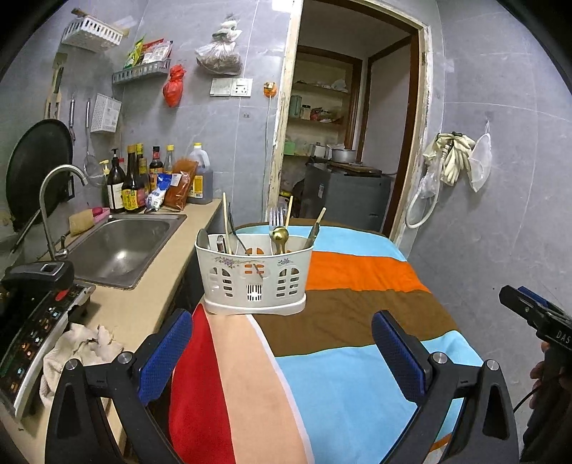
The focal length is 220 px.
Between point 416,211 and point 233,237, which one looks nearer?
point 233,237

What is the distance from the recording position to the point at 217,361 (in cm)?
27.8

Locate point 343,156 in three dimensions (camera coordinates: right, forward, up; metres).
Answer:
(0.467, 1.555, 0.718)

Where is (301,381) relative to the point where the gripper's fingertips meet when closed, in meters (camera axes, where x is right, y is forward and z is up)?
(0.026, 0.128, -0.145)

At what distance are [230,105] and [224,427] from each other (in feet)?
3.266

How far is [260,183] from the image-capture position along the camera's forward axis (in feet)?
3.083

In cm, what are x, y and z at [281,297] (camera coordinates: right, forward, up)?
(-0.2, 36.5, -8.3)

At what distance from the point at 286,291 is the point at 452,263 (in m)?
0.923

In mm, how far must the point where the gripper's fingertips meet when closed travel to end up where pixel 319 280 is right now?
358

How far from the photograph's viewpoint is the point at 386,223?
4.016ft

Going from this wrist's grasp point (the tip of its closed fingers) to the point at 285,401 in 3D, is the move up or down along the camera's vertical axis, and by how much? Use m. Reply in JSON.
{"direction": "down", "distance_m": 0.158}

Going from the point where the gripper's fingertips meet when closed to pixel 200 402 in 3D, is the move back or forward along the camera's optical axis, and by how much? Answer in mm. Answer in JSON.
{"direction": "forward", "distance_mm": 80}

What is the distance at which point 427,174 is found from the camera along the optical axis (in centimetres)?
84.9

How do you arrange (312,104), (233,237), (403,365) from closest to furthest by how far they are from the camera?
(403,365) < (233,237) < (312,104)

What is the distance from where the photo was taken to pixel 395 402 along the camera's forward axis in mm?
221

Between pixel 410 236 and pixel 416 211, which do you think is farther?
pixel 410 236

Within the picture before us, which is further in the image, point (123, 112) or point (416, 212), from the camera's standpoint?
point (416, 212)

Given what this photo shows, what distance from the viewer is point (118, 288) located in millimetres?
360

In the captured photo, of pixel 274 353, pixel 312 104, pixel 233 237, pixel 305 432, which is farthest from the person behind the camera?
pixel 312 104

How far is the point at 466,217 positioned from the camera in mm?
734

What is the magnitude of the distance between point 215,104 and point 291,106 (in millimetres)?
1415

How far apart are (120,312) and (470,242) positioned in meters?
1.201

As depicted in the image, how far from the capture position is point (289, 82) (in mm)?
738

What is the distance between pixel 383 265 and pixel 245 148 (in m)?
0.707

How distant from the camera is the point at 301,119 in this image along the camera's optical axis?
1937 millimetres

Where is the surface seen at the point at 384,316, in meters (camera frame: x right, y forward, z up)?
(0.049, 0.095, -0.033)

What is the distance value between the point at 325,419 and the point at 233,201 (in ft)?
2.987
